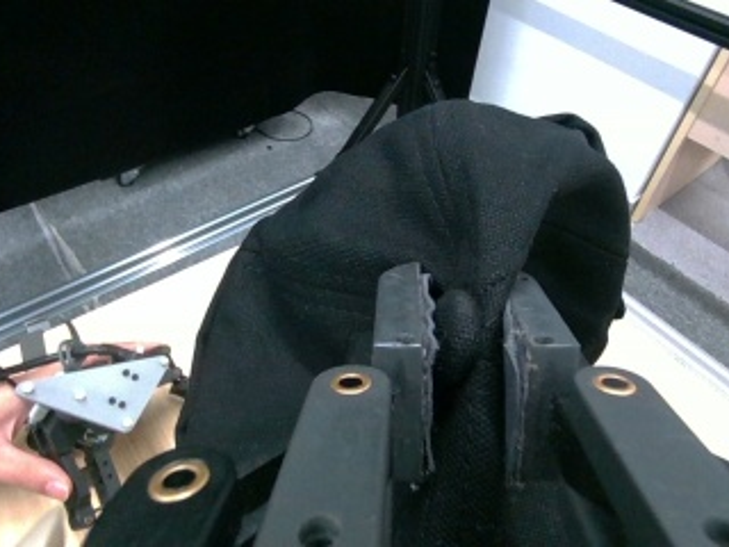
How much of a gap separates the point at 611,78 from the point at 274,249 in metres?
1.517

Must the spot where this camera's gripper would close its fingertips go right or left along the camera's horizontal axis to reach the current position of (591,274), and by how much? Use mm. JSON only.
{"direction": "right", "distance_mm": 50}

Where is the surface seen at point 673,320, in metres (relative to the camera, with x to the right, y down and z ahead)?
(0.836, 0.127, 1.264)

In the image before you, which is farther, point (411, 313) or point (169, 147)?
point (169, 147)

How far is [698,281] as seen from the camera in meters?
1.354

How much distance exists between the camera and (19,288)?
1.400m

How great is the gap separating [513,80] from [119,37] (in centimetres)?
117.5

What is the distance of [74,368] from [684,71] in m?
1.425

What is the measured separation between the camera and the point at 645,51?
1235 mm

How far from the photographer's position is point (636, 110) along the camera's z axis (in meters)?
1.330

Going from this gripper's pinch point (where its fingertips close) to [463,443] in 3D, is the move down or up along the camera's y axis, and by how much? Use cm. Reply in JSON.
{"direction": "down", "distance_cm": 2.2}

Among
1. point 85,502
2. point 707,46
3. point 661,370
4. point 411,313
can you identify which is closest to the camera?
point 411,313

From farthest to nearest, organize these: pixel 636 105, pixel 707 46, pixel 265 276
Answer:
pixel 636 105
pixel 707 46
pixel 265 276

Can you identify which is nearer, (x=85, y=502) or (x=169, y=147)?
(x=85, y=502)

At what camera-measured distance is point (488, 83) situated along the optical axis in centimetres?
173.1

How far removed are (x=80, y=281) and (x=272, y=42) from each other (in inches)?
35.87

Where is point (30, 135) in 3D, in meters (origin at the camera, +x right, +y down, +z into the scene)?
(-0.874, -0.363, 1.378)

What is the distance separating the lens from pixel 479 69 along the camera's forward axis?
173.1cm

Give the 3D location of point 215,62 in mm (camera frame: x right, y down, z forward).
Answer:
(-445, -635, 1531)

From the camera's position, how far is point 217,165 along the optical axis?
1760 millimetres

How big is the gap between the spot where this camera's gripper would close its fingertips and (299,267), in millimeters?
42

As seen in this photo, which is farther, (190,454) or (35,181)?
(35,181)

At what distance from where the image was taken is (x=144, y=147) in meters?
1.593

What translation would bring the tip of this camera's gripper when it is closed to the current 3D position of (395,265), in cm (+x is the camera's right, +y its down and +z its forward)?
(-1.2, -1.0, 0.4)

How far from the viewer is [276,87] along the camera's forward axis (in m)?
1.727

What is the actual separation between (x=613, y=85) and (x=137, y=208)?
1479mm

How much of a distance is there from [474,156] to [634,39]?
1447mm
